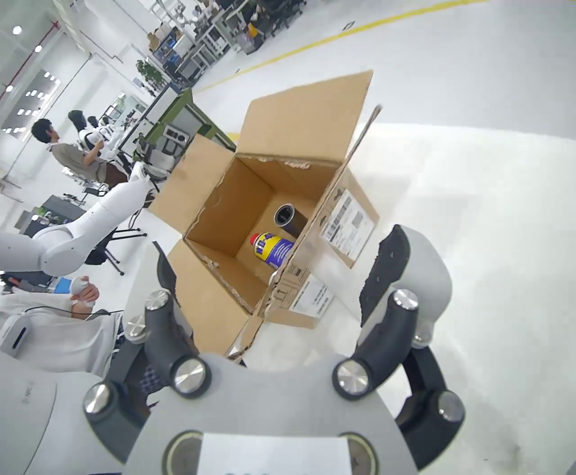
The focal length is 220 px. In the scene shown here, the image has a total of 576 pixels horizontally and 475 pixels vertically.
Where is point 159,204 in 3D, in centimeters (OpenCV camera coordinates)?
(-30.2, -5.7, 52.8)

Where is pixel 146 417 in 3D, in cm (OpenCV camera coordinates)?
(-4.0, 5.7, 6.0)

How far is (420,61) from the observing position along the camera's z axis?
1.342 m

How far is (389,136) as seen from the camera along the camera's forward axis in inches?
17.48

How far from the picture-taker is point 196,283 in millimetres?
368

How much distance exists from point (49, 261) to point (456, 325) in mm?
800

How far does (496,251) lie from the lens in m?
0.262

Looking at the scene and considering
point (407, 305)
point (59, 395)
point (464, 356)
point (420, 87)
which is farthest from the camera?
point (420, 87)

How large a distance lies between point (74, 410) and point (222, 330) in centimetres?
28.5

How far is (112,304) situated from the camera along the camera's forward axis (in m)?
2.204

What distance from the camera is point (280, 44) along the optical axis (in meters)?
3.294

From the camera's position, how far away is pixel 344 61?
192.9 centimetres

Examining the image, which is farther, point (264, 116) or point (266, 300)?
point (264, 116)

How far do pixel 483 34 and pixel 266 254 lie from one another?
1883 mm

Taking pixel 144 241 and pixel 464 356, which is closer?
pixel 464 356

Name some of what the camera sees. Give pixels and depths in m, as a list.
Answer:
- can (272,249): 0.424 m

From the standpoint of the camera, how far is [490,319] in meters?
0.238

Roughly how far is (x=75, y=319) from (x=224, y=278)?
88.5cm
